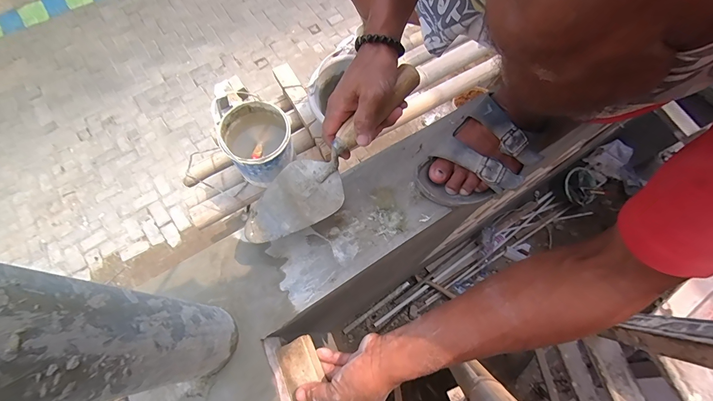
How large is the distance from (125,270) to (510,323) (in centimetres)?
245.0

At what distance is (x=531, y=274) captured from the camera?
327mm

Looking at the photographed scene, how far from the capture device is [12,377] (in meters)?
0.134

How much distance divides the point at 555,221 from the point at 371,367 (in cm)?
205.4

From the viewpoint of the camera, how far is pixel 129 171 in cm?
240.9

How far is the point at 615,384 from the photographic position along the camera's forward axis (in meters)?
0.845

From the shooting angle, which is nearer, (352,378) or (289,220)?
(352,378)

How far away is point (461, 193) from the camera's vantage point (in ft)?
1.506

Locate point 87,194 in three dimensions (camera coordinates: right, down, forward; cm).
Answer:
(-182.3, -4.1, 228.0)

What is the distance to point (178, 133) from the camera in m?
2.411

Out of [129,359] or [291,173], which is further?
[291,173]

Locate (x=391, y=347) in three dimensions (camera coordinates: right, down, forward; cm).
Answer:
(3.6, 15.3, 35.1)

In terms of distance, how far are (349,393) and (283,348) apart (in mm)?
108

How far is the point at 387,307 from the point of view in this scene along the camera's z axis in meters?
1.939

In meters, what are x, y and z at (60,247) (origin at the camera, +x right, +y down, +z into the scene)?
(-1.869, 0.296, 2.128)

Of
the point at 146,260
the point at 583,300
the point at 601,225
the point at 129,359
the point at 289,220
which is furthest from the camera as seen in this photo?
the point at 146,260

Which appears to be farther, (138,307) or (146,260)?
(146,260)

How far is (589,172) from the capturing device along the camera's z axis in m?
2.013

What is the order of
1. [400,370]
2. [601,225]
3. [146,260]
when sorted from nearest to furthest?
[400,370] < [601,225] < [146,260]

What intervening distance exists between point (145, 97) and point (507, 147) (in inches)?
106.80

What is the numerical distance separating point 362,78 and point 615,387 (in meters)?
1.002

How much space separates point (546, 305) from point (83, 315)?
1.120ft

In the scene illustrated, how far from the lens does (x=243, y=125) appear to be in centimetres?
91.4
